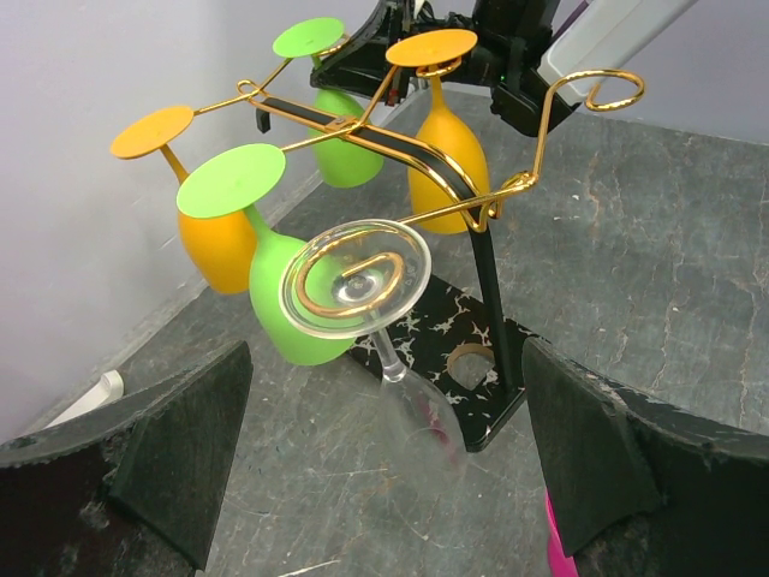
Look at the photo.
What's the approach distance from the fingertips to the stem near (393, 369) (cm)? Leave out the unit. 5.3
